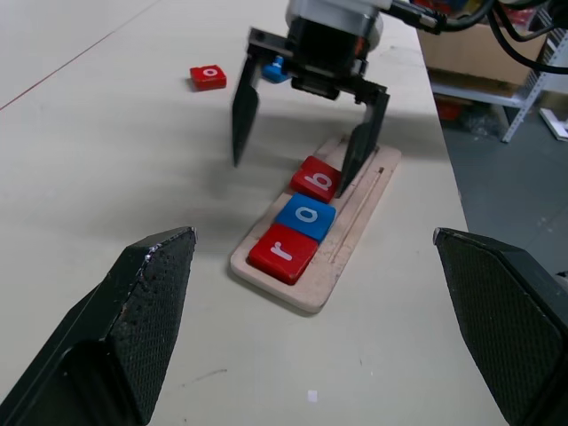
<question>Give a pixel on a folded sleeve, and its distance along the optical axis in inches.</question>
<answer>There isn't a folded sleeve in this view.</answer>
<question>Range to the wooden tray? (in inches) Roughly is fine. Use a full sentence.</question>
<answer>From the look of it, the wooden tray is 9 inches from the camera.</answer>
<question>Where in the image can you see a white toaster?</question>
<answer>I can't find the white toaster in this picture.</answer>
